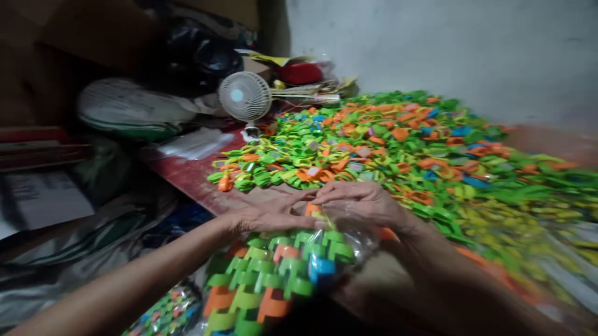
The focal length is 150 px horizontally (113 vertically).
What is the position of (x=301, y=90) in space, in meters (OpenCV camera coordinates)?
(0.038, -0.576, 0.817)

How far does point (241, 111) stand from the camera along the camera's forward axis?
0.580 meters

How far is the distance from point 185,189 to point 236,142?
1.181 feet

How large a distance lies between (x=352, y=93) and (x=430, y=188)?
0.902 meters

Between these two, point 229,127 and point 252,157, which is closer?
point 252,157

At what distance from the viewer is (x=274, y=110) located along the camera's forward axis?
973mm

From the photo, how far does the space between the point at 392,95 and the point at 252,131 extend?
0.812 meters

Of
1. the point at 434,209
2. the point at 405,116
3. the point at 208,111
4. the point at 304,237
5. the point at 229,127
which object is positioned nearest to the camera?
the point at 304,237

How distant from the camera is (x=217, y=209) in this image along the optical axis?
15.63 inches

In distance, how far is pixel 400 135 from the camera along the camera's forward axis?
19.56 inches

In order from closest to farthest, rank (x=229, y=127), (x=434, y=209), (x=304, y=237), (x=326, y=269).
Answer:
(x=326, y=269) → (x=304, y=237) → (x=434, y=209) → (x=229, y=127)

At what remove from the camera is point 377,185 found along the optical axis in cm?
19.5

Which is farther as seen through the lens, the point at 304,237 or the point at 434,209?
the point at 434,209

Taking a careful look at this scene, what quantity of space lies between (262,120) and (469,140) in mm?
909

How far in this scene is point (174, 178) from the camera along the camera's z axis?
50.3 centimetres

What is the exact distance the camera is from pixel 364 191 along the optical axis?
0.192 metres

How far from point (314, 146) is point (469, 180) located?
1.629 ft

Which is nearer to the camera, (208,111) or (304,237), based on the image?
(304,237)

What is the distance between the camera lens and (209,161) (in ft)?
1.848

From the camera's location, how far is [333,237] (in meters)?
0.203

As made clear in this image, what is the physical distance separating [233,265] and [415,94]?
121.2 cm

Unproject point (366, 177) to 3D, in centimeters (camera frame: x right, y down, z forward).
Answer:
(22.3, 3.8, 45.2)

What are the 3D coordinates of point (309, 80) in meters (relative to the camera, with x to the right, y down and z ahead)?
(0.102, -0.792, 0.996)
